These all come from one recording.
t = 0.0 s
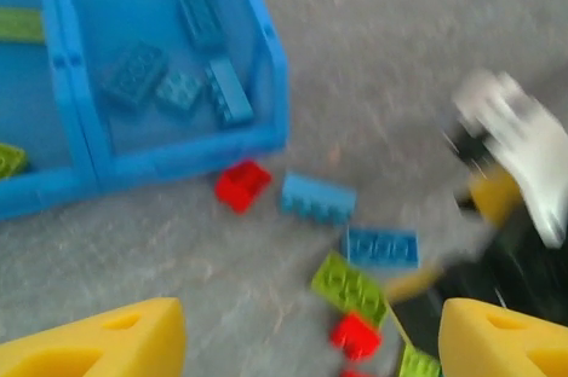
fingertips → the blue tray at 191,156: 11.7in
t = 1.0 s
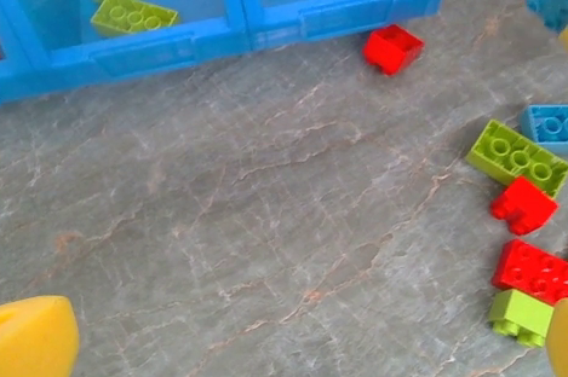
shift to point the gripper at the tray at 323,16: 0.3in to the right and 0.1in up
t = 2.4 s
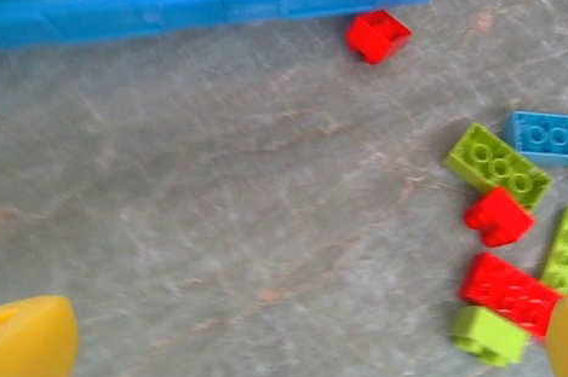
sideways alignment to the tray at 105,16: 5.3in to the left
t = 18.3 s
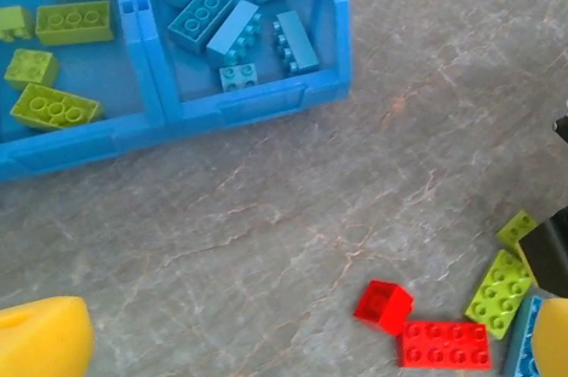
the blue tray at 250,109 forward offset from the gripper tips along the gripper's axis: 11.4in
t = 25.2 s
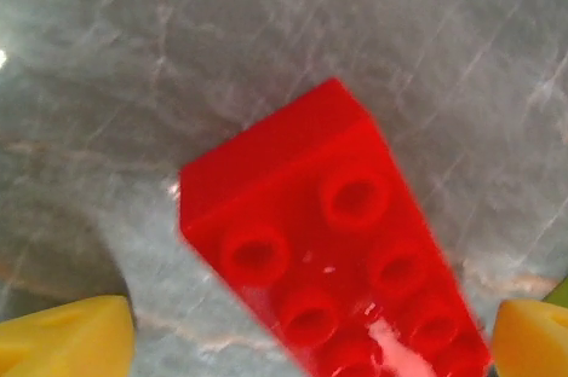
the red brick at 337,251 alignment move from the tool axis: 0.2in to the right and 1.0in up
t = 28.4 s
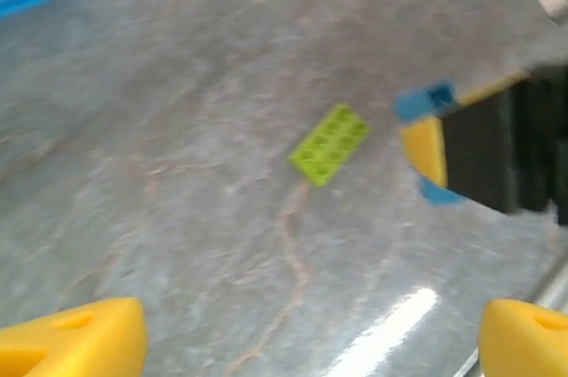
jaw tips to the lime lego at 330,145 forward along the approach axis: 9.8in
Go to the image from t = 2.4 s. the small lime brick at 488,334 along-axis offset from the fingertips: 5.1in
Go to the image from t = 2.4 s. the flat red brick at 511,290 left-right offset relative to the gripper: 4.9in to the right
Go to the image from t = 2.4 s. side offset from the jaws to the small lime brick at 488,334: 4.0in to the right
